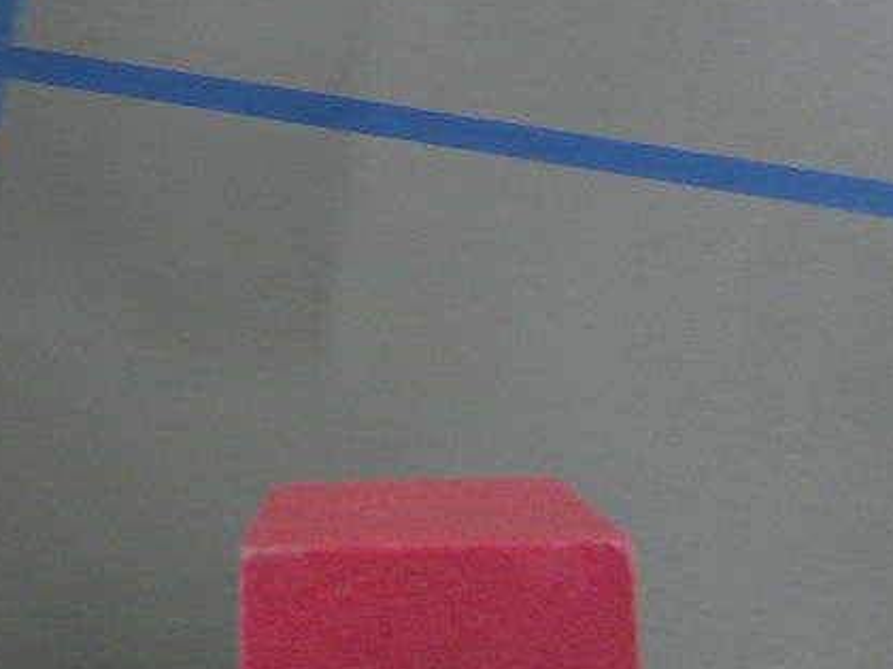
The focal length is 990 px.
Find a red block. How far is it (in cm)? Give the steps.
Pixel: (428, 597)
Opposite edges: (243, 598), (632, 598)
Size in pixels = 632 - 243 = 389 px
Physical size ≈ 5.2 cm
Distance from the camera = focal length · physical size / size in pixels = 990 · 5.2 / 389 = 13.2 cm
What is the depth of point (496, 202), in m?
0.286
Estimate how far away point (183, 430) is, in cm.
28.7
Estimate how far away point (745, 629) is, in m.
0.273
